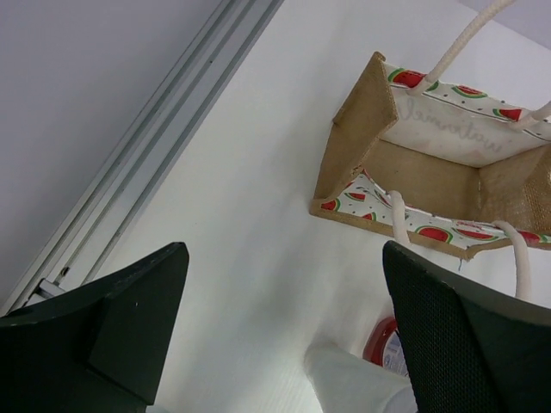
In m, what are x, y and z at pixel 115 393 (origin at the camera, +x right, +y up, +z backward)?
(-0.044, -0.050, -0.089)

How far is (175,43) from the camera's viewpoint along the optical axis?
0.450m

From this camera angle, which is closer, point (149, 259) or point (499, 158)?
point (149, 259)

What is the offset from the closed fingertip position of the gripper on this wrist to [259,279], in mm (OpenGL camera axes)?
(-26, -68, -257)

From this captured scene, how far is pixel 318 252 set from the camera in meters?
0.420

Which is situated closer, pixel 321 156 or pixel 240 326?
pixel 240 326

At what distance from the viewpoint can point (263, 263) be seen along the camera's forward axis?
41.1 centimetres

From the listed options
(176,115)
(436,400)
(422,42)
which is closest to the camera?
(436,400)

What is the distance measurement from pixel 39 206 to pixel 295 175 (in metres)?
0.300

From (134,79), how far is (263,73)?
168mm

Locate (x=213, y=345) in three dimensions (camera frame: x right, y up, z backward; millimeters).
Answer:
(-77, -159, -386)

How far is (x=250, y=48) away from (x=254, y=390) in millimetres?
449

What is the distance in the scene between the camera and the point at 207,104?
0.454 meters

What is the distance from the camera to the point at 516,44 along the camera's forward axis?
1.708 feet

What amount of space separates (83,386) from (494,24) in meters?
0.675

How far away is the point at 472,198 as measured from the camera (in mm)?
441

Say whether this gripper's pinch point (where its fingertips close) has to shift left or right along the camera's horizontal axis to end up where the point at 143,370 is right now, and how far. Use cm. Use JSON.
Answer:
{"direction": "left", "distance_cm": 4.4}

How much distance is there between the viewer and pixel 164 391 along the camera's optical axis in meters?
0.370

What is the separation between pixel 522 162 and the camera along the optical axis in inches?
14.27

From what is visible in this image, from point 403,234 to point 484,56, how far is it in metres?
0.417

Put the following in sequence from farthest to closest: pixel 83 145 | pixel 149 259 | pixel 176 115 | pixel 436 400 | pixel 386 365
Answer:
pixel 176 115 → pixel 83 145 → pixel 386 365 → pixel 149 259 → pixel 436 400

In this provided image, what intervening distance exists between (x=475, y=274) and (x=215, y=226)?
1.112 feet

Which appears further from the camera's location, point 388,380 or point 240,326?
point 240,326

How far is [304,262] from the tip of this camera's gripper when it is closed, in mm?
273

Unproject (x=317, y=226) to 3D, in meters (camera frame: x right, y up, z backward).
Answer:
(0.047, -0.025, -0.427)

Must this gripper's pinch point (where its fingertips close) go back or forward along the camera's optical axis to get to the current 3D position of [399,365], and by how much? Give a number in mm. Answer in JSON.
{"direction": "forward", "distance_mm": 176}

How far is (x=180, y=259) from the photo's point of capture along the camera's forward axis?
14.1cm
